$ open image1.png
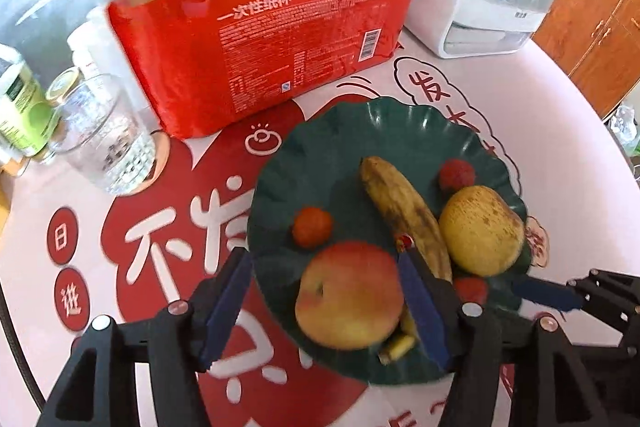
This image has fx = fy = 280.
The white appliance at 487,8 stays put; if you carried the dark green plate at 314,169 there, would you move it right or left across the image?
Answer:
right
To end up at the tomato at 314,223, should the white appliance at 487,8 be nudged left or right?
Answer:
left
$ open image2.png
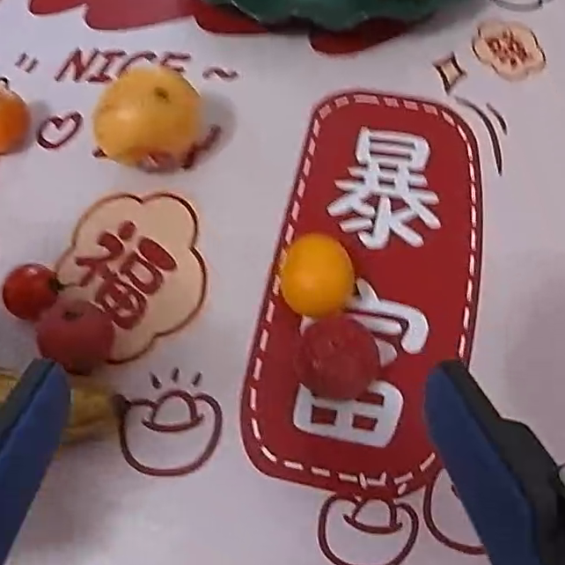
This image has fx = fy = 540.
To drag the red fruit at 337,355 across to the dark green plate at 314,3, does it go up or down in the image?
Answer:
up
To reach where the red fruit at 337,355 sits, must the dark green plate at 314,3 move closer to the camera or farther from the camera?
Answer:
closer
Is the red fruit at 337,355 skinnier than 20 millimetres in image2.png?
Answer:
No
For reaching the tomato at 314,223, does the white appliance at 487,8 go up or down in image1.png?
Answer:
down
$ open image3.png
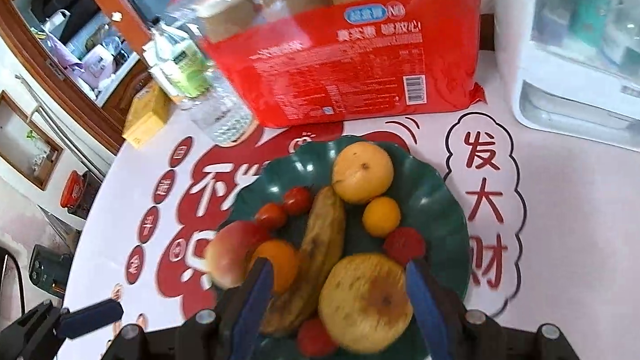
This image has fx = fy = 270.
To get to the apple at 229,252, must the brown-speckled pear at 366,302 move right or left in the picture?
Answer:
left
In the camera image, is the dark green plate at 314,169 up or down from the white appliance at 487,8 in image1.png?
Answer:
down
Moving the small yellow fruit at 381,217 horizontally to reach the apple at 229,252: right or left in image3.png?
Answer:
left
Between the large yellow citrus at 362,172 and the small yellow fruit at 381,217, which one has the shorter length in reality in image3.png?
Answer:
small yellow fruit
